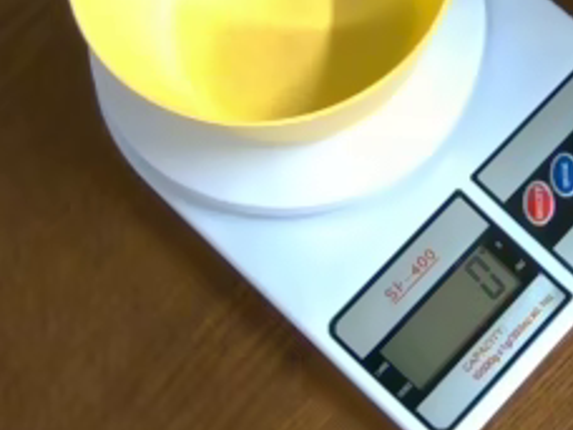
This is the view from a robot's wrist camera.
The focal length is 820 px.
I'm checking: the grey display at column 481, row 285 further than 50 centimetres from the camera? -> no
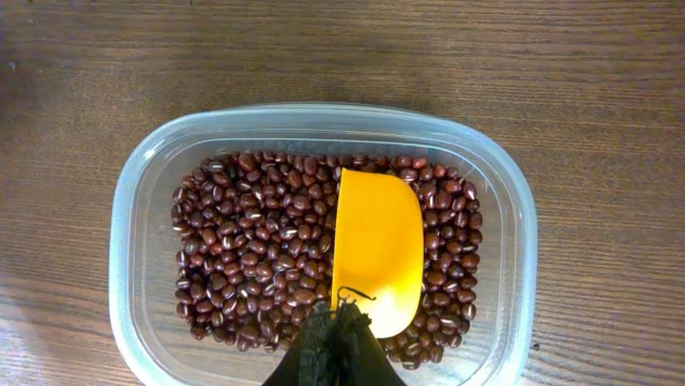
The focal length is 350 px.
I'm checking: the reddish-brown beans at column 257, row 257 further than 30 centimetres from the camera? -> no
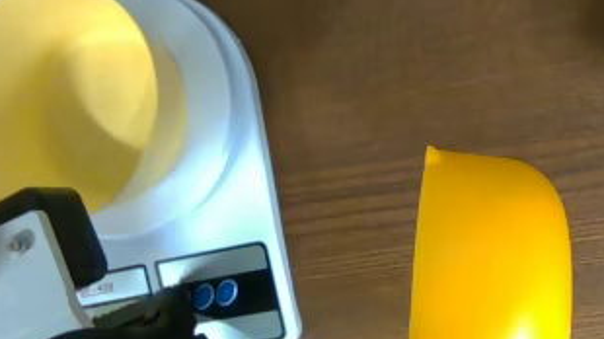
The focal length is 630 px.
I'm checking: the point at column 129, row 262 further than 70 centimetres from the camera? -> no
